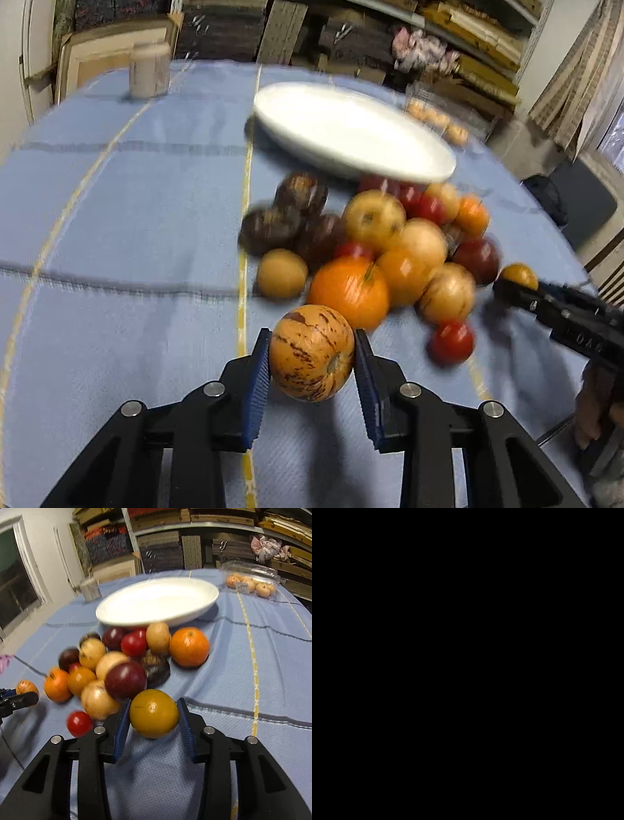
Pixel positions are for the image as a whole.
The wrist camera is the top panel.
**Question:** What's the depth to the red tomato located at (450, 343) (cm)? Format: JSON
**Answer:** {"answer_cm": 15.1}

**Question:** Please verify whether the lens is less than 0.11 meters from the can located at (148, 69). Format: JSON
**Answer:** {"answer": false}

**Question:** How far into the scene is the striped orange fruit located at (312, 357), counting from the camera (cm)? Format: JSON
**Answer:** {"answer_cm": 9.1}

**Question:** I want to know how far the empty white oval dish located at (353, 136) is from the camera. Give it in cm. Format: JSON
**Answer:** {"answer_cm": 34.7}

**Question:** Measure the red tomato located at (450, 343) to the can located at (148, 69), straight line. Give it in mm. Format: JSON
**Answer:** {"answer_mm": 466}

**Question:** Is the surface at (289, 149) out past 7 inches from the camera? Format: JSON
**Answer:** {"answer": true}

